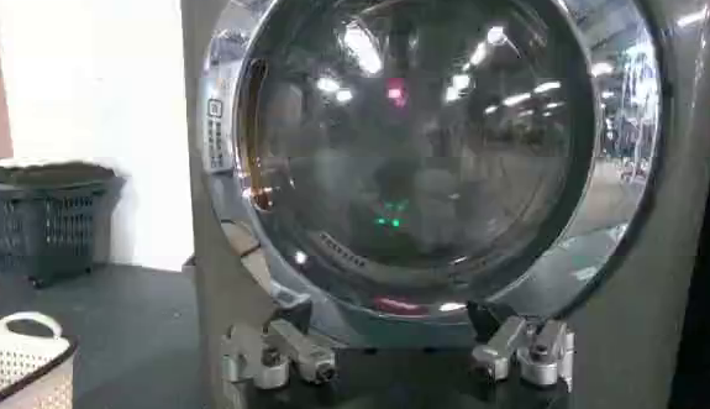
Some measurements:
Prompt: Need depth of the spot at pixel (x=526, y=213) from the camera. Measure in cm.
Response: 53.1 cm.

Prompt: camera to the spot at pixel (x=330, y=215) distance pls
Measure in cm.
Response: 60.0 cm.

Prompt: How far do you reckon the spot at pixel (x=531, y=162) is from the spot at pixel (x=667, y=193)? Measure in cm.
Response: 15.8 cm.

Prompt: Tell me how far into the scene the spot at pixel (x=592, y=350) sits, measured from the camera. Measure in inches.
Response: 20.3 in.

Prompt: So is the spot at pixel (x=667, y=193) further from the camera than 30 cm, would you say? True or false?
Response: True.

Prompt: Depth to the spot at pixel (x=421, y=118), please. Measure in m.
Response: 0.545 m.

